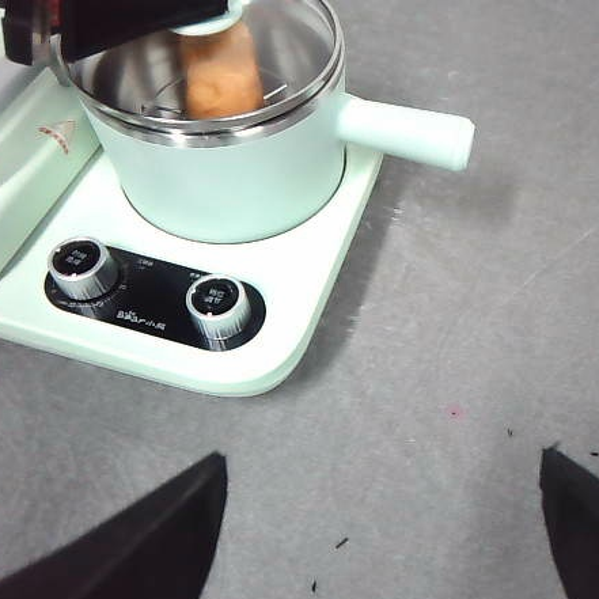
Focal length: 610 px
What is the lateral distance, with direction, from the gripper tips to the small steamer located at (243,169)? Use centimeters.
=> left by 7.8 centimeters
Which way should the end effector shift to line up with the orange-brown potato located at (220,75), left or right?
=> left
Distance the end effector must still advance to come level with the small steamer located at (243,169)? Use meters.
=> 0.245 meters
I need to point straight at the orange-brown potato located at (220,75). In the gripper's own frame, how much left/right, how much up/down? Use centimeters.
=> left by 9.3 centimeters, up by 7.7 centimeters
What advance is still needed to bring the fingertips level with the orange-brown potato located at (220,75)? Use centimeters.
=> 27.4 centimeters
